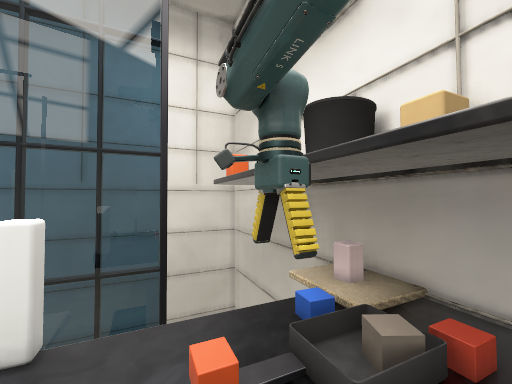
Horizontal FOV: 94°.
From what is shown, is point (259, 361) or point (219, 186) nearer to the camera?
point (259, 361)

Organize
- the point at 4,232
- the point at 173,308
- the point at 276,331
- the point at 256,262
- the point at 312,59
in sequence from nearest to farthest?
the point at 4,232
the point at 276,331
the point at 312,59
the point at 256,262
the point at 173,308

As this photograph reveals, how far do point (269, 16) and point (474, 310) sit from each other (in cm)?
66.8

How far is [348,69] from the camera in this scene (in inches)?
32.75

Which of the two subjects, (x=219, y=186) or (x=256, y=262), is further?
(x=219, y=186)

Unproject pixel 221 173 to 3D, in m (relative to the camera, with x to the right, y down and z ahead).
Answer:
(-0.268, -0.144, 1.847)

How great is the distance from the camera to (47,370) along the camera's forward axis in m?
0.352

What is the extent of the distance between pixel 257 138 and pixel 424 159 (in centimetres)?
111.7

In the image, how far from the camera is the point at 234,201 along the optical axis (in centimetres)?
188.6

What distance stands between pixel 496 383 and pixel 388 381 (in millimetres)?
181

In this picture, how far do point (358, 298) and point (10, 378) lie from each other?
0.612m

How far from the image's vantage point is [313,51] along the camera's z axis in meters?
1.008

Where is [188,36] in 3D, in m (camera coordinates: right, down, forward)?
(-0.502, -1.156, 1.769)

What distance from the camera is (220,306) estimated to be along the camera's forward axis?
1.816 meters

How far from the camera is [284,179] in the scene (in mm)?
314

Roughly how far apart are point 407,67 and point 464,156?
1.105 feet

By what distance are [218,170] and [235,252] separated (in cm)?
65.2

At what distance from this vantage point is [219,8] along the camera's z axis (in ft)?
5.774

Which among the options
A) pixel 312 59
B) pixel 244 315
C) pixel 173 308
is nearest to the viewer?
pixel 244 315

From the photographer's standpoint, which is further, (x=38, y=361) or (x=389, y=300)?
(x=389, y=300)

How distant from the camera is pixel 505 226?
46.5 centimetres

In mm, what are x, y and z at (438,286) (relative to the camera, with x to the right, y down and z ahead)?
(438, 227, 571)

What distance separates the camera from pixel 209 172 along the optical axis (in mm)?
1808
